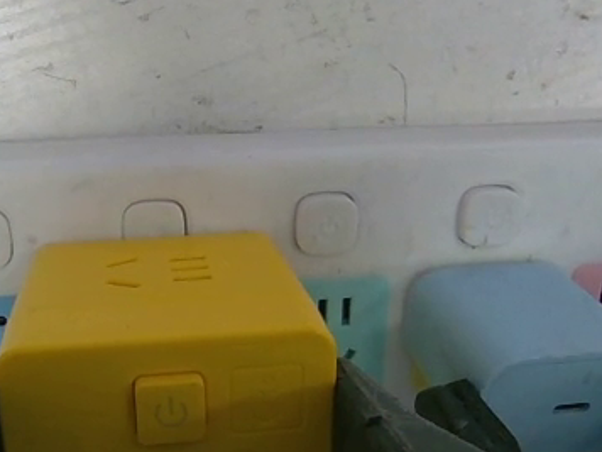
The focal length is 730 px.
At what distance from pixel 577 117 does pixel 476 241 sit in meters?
0.06

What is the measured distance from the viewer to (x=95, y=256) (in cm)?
16.0

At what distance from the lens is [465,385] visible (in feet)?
0.52

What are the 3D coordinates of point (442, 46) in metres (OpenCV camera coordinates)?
(0.037, -0.048, 0.209)

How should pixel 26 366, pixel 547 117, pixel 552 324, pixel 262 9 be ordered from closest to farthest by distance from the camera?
1. pixel 26 366
2. pixel 552 324
3. pixel 262 9
4. pixel 547 117

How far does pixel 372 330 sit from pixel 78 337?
0.09 metres

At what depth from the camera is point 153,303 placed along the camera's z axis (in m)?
0.14

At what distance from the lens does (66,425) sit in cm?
12.0

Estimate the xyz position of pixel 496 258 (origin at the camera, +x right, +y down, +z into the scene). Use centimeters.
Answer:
(5.0, 0.9, 19.8)

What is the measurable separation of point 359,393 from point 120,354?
40mm

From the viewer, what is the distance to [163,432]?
123 millimetres

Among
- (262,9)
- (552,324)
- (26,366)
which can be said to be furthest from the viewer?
(262,9)

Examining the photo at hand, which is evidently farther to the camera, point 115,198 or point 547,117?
point 547,117

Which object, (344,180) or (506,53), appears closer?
(344,180)

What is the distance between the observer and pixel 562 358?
156 mm

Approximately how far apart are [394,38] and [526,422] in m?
0.10

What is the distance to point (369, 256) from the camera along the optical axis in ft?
0.62

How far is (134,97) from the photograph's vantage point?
193 mm

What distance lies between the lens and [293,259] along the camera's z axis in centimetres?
18.5

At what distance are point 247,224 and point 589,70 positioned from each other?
0.11 metres

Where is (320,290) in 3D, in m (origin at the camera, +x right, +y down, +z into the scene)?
(0.004, 0.017, 0.188)
